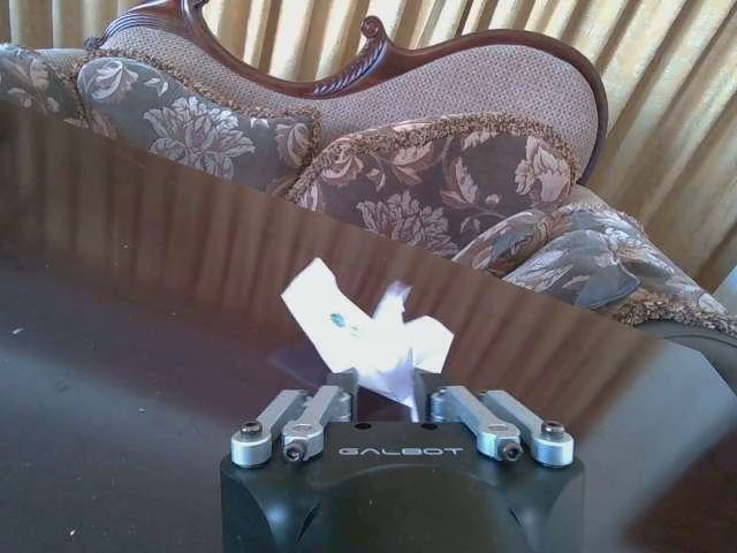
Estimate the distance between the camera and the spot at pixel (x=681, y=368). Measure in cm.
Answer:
36.0 cm
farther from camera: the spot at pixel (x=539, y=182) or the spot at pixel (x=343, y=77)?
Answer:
The spot at pixel (x=343, y=77)
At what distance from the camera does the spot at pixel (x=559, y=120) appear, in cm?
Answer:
132.5 cm
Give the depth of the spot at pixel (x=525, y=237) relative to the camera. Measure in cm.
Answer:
91.4 cm
